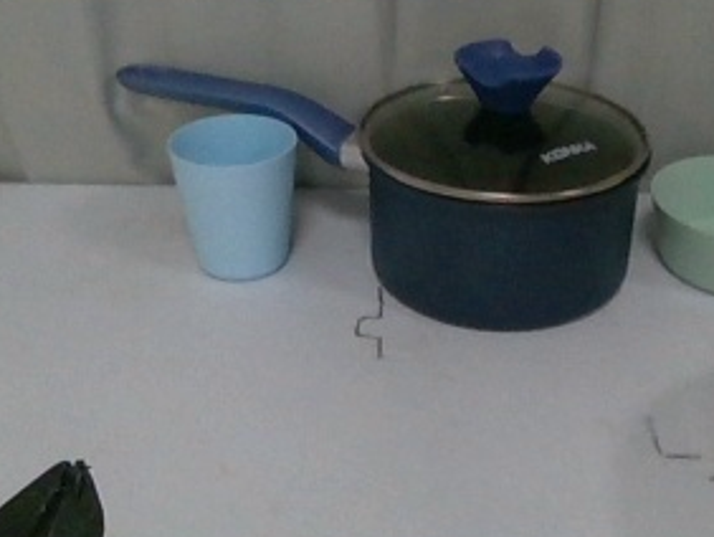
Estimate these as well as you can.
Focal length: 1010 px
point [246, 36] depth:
63.5 cm
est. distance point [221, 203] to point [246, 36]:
11.8 cm
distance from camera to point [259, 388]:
53.5 cm
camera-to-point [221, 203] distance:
58.9 cm
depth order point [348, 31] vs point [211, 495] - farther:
point [348, 31]
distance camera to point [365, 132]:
58.9 cm
